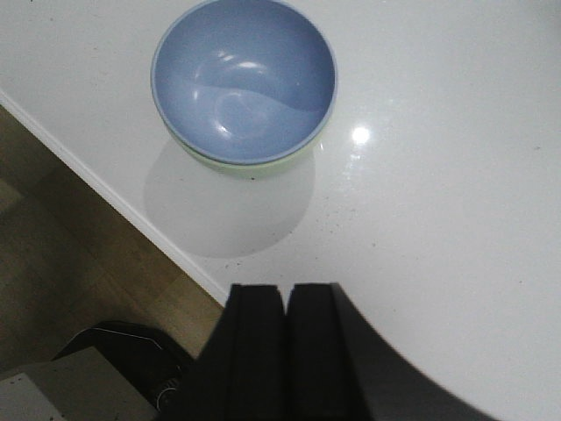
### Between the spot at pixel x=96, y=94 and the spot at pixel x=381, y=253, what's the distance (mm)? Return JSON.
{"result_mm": 288}

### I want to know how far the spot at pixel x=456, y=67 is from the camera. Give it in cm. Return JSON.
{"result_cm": 40.8}

